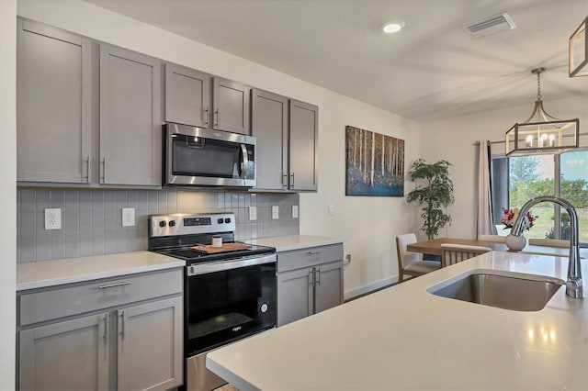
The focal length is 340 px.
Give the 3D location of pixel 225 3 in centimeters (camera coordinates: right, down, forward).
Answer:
(-45, -127, 224)

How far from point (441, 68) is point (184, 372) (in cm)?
340

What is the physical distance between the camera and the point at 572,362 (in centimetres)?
78

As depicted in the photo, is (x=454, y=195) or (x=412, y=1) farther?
(x=454, y=195)

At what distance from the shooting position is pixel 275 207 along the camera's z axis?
11.0 ft

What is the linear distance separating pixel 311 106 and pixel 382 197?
2.06 m

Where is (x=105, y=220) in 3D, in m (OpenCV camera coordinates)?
(-1.25, 0.17, 2.26)

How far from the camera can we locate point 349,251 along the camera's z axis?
4.27 meters

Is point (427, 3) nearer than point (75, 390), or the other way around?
point (75, 390)

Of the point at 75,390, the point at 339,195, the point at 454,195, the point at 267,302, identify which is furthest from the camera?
the point at 454,195

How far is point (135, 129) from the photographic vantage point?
215 cm

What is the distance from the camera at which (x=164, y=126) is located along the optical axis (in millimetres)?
2264

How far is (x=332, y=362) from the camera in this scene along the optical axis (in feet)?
2.53

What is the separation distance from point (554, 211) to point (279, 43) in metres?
4.21

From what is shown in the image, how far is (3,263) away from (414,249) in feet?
11.0

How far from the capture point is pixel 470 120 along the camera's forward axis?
516 centimetres

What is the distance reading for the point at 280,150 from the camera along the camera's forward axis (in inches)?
120

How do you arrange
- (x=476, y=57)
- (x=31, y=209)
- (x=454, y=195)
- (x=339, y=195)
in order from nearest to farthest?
(x=31, y=209)
(x=476, y=57)
(x=339, y=195)
(x=454, y=195)

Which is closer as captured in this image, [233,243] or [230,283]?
[230,283]

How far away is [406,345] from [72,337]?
1621mm

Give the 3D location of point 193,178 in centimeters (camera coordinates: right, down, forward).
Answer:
(-69, -12, 235)

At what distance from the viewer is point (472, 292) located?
1.74 m

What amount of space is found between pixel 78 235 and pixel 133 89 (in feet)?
3.23
